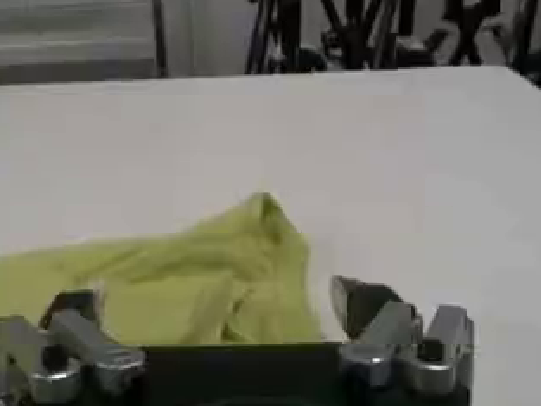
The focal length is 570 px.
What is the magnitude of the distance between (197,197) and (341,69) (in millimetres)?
928

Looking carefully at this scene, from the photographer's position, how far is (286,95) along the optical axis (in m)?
0.63

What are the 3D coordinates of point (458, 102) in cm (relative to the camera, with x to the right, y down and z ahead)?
(19.1, -10.3, 60.6)

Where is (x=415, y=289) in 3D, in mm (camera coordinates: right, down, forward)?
(82, 49, 343)

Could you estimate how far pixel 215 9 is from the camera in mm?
1570

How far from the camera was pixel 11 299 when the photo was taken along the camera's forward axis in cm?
32.2

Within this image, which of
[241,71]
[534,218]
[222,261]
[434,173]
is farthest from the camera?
[241,71]

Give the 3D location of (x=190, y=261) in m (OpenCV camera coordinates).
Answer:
(-0.049, 0.035, 0.348)

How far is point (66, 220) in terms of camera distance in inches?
16.16

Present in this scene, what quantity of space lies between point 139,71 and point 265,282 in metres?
1.22

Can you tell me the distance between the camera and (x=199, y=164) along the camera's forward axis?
489mm

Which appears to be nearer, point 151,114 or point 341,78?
point 151,114

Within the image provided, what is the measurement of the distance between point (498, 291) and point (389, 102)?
0.30 m

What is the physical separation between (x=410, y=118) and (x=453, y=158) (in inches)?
3.60

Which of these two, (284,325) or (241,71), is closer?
(284,325)

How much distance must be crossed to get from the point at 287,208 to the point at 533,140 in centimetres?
24.4

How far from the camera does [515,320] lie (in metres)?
0.32

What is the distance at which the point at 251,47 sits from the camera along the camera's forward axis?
141.7 cm

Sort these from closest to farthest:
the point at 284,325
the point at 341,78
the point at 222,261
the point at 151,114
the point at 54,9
1. the point at 284,325
2. the point at 222,261
3. the point at 151,114
4. the point at 341,78
5. the point at 54,9

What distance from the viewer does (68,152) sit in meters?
0.52

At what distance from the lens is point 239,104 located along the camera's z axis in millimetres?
608

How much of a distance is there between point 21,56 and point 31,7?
39.1cm
